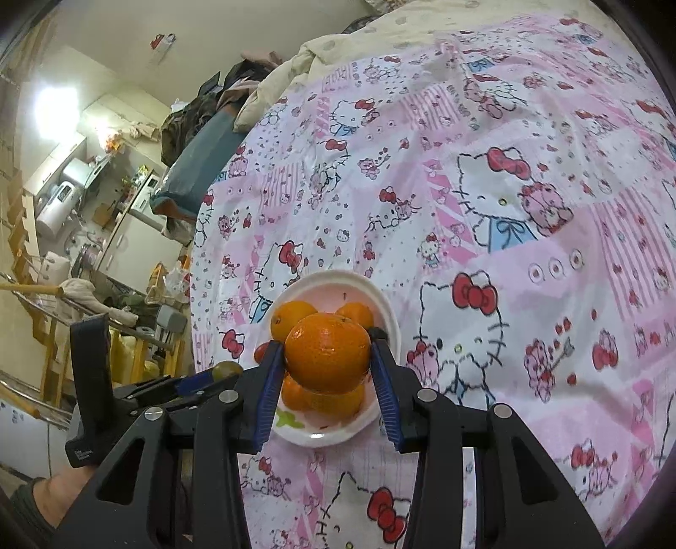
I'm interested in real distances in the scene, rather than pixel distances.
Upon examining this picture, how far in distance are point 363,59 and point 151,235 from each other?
256.0cm

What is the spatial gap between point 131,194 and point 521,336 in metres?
3.129

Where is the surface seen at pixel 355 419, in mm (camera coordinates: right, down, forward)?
(26, 128, 217)

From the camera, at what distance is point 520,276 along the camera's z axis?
17.3cm

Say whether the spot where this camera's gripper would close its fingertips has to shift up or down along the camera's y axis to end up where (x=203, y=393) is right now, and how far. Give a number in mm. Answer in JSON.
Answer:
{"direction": "down", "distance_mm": 56}

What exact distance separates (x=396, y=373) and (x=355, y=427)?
0.153 meters

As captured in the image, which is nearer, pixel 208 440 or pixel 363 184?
pixel 208 440

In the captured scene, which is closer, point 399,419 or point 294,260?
point 399,419

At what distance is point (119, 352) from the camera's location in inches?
52.06

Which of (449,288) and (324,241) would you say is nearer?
(449,288)

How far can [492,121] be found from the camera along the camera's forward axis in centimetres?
23.0

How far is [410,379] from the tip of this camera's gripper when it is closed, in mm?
52

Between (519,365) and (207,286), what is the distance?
524 millimetres

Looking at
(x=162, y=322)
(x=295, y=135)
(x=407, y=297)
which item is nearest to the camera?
(x=407, y=297)

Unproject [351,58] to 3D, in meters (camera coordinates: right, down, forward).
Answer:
(0.064, -0.598, 0.508)

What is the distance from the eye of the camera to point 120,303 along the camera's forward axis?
1801 millimetres

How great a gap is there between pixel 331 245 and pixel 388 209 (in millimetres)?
87

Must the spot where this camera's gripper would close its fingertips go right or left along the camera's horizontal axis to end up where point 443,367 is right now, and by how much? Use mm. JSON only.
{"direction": "right", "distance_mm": 94}

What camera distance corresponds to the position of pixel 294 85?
0.620 metres

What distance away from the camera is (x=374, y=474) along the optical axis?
18.8cm

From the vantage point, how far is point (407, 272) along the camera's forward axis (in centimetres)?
25.6

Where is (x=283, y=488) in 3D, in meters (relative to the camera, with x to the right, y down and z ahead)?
(-0.051, 0.242, 0.231)

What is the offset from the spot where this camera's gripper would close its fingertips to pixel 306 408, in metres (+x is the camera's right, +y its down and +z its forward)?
(-0.023, 0.098, 0.124)

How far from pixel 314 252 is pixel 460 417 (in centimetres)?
29.9

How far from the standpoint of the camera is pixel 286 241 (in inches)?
15.92

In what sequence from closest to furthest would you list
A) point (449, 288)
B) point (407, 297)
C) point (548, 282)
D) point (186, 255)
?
point (548, 282)
point (449, 288)
point (407, 297)
point (186, 255)

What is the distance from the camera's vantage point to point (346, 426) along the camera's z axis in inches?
8.53
